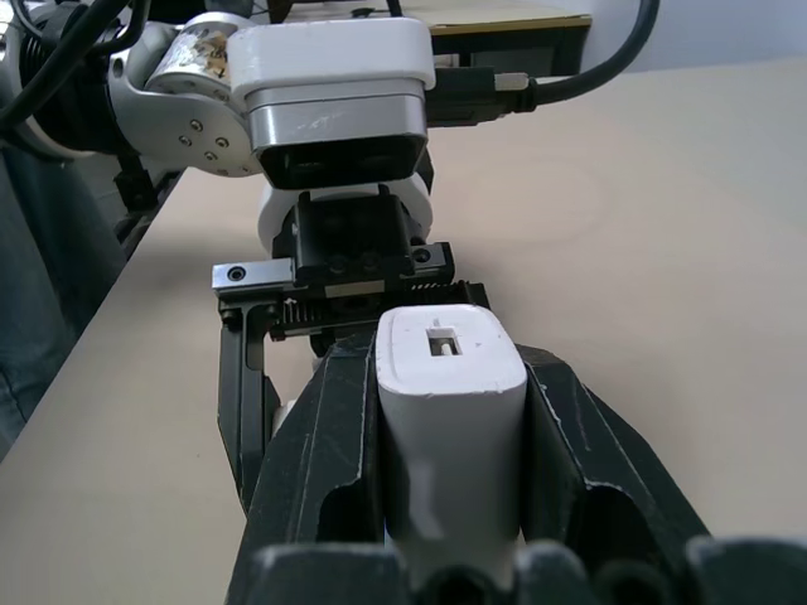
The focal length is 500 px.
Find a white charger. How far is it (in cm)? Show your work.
Pixel: (449, 366)
Endpoints: (391, 446), (520, 446)
Apparent size = 520 - 391 = 129 px
True size ≈ 1.8 cm
Depth = focal length * true size / apparent size = 500 * 1.8 / 129 = 7.0 cm
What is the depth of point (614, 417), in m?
0.067
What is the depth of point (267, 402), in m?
0.133
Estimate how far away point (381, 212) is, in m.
0.154
